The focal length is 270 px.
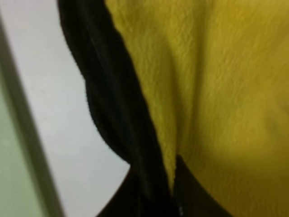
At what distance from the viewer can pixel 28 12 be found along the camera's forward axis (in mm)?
197

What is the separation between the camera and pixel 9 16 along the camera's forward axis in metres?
0.199

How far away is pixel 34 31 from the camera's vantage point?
0.644 feet

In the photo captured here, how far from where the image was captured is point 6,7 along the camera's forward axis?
0.200m

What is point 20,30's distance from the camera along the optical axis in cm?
19.7

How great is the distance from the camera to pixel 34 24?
19.7 cm

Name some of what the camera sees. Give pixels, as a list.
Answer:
- towel [216,90]

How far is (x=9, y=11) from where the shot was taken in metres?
0.199
